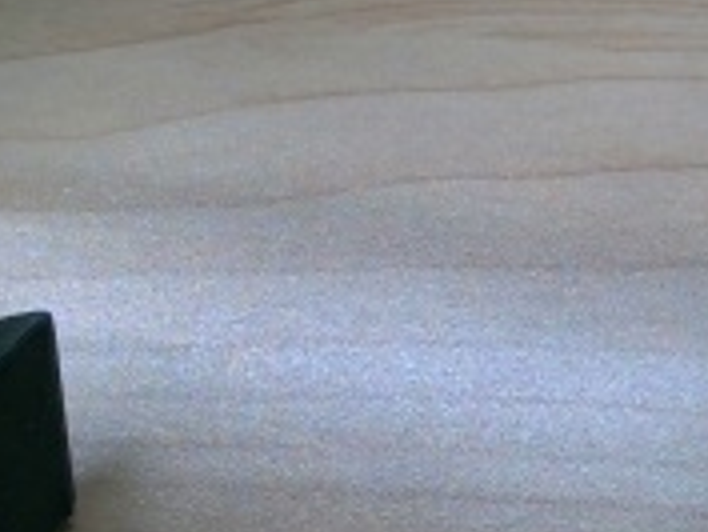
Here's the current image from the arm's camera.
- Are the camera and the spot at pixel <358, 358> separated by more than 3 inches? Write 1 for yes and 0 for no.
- 1
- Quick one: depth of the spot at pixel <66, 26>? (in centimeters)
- I'd say 14.7 centimeters.
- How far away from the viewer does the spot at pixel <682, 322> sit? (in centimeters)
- It's 11.7 centimeters away.
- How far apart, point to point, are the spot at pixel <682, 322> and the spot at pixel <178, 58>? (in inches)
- ~3.5 inches
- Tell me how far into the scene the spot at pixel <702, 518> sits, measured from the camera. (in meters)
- The spot at pixel <702, 518> sits about 0.103 meters away.
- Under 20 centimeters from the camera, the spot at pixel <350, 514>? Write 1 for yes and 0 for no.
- 1
